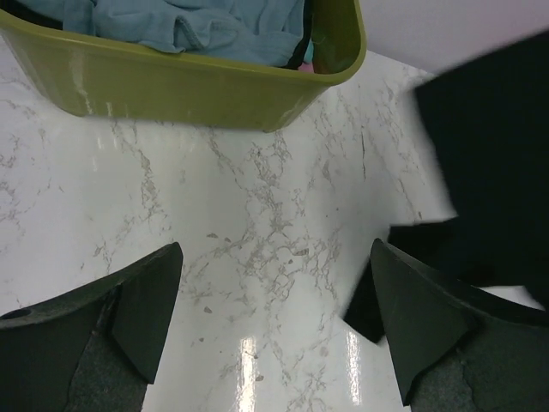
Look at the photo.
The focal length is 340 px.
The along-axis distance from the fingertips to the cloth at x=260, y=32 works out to 13 in.
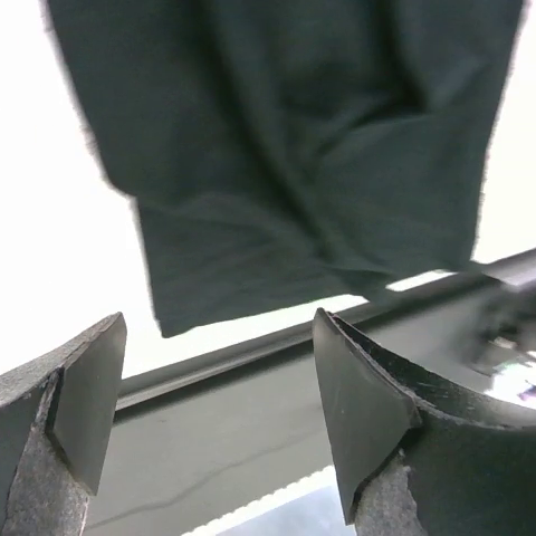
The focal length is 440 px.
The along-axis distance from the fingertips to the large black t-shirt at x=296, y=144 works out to 4 in.
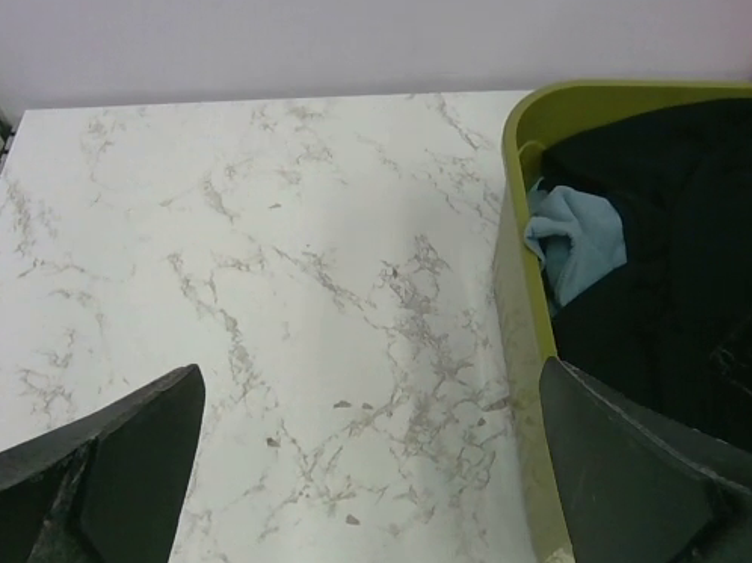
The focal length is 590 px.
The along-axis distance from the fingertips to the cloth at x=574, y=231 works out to 7 in.
